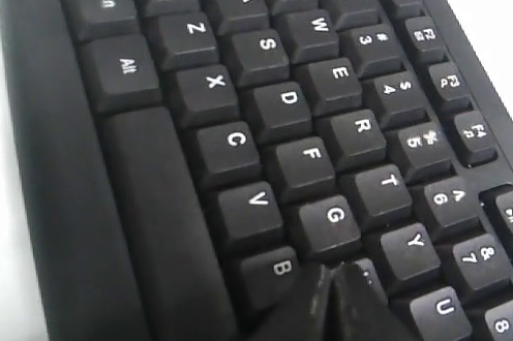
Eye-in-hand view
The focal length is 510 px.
Toward the key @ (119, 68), the keyboard @ (234, 122) must move in the image in this vertical direction: up.
The side of the image the key must move toward to reach the keyboard @ (234, 122) is the right.
